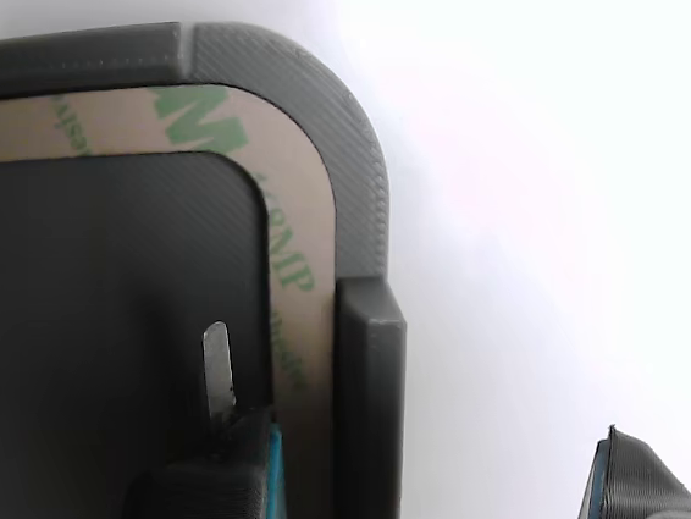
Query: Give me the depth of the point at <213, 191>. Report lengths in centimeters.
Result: About 14.4 centimeters from the camera.
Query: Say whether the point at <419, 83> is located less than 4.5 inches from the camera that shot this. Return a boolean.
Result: false
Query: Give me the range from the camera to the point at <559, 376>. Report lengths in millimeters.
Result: The point at <559, 376> sits about 217 millimeters away.
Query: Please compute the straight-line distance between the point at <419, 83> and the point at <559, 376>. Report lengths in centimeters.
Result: I get 8.6 centimeters.
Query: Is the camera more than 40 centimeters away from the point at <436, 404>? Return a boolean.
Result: false
